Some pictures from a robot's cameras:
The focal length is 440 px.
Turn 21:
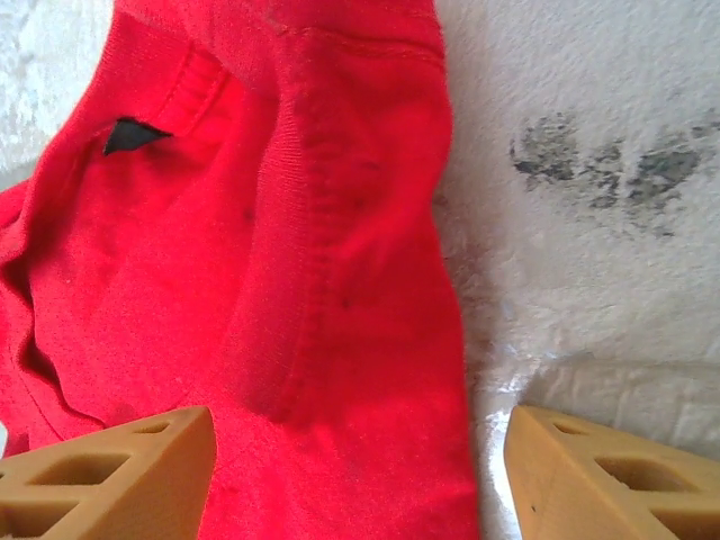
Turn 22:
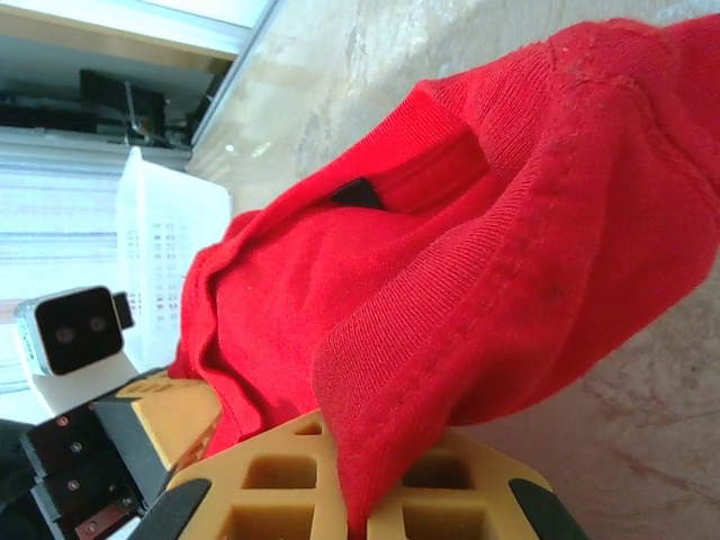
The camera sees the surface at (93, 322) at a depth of 24.9 cm.
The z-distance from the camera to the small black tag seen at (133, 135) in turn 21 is 12.6 cm.
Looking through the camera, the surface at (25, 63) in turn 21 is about 17.7 cm away.
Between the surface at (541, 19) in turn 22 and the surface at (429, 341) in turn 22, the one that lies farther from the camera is the surface at (541, 19) in turn 22.
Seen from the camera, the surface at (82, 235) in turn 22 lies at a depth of 72.4 cm.
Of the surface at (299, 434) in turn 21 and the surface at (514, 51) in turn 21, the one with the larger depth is the surface at (299, 434) in turn 21.
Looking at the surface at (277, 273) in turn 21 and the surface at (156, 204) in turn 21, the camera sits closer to the surface at (277, 273) in turn 21.
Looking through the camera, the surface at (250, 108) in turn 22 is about 46.4 cm away.
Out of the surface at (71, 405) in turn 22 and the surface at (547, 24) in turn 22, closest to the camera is the surface at (547, 24) in turn 22.
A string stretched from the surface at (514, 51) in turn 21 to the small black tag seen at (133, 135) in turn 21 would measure 10.4 cm.
